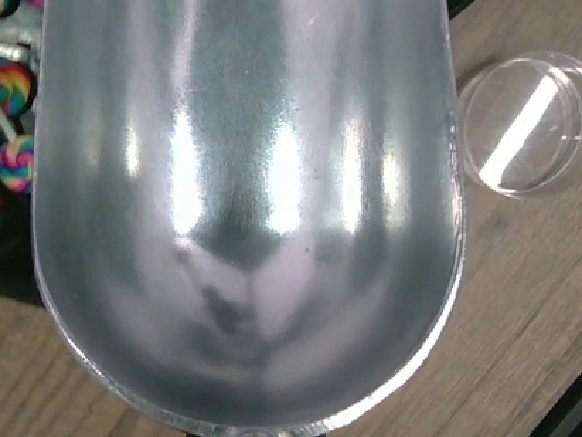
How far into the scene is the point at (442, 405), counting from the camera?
Roughly 28.9 centimetres.

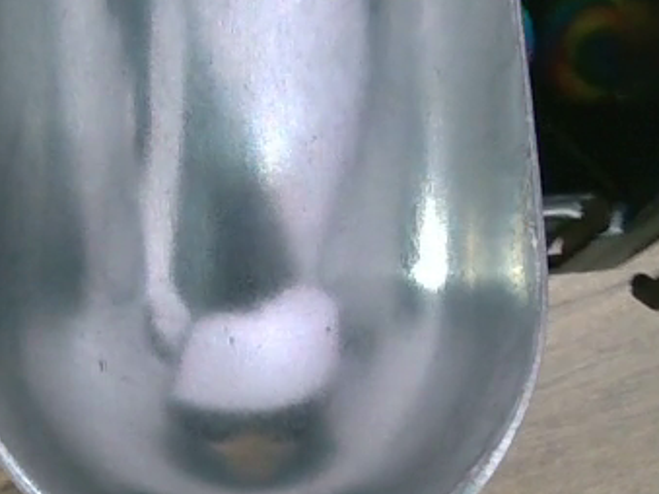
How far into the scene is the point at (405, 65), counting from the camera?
Roughly 9.3 centimetres.

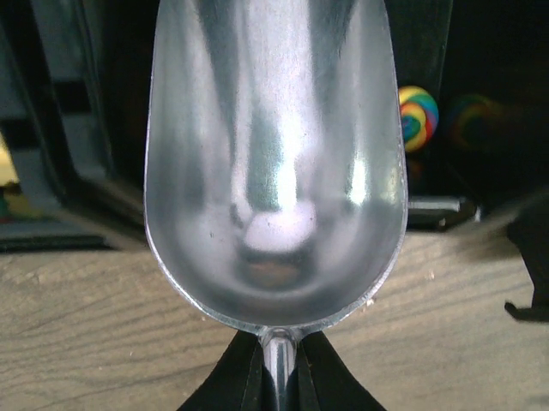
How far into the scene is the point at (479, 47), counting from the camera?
Roughly 11.1 centimetres.

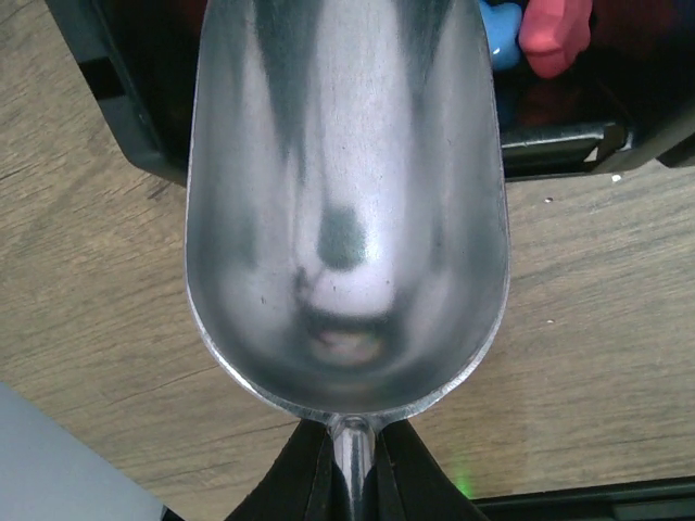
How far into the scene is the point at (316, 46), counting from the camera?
Roughly 9.5 centimetres.

